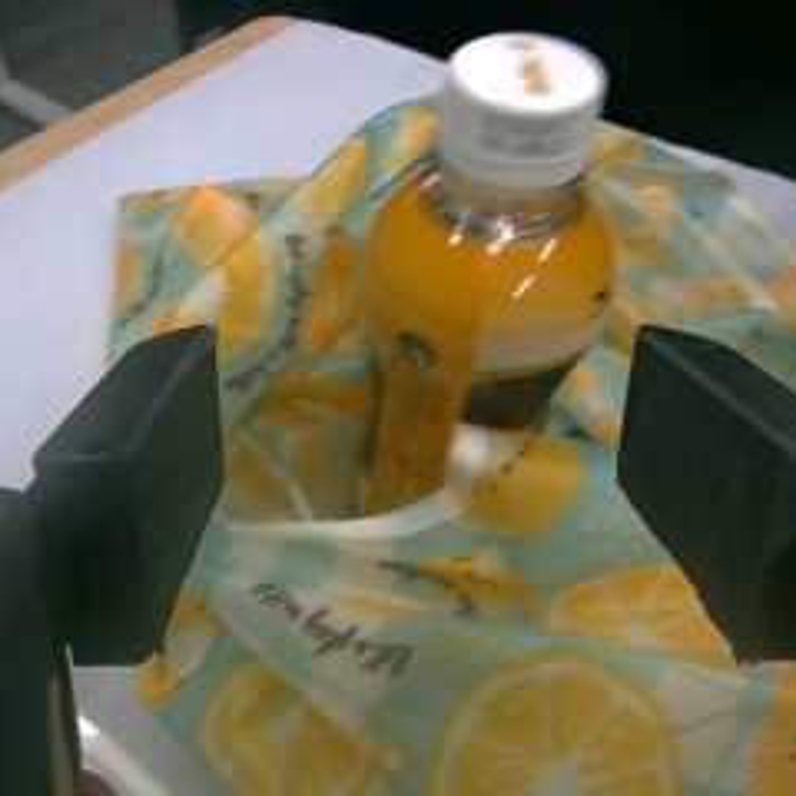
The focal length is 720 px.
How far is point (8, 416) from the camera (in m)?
0.29
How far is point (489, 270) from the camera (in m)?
0.15
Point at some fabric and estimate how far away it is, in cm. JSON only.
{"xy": [459, 645], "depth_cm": 15.7}
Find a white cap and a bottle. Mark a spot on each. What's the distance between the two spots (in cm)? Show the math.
White cap: pixel (525, 81), depth: about 13.0 cm
Bottle: pixel (492, 266), depth: about 14.6 cm
Difference in the image plane: about 3.1 cm
Depth difference = 14.6 - 13.0 = 1.6 cm
Distance = sqrt(difference in the image plane^2 + depth difference^2) = sqrt(3.1^2 + 1.6^2) = 3.5 cm
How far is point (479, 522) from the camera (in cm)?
16.8
